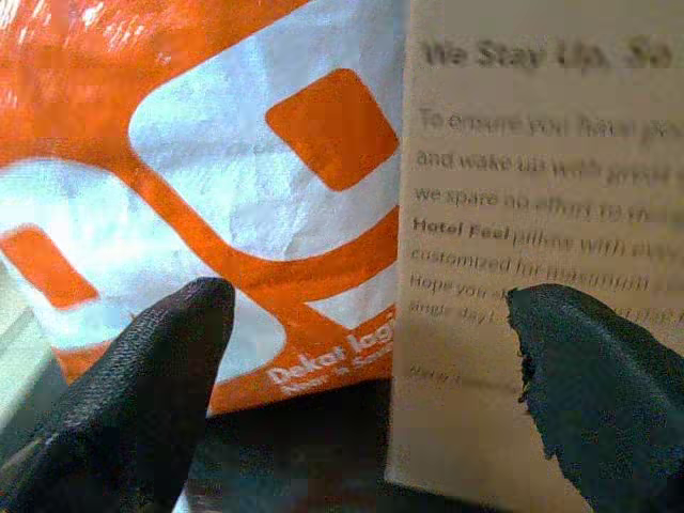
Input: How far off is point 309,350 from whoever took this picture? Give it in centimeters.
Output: 28.8 cm
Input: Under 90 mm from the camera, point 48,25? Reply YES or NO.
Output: NO
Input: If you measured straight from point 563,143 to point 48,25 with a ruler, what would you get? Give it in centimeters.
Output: 21.6 cm
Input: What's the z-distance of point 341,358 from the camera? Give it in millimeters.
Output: 296 mm
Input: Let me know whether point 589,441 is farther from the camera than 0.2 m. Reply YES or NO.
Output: NO
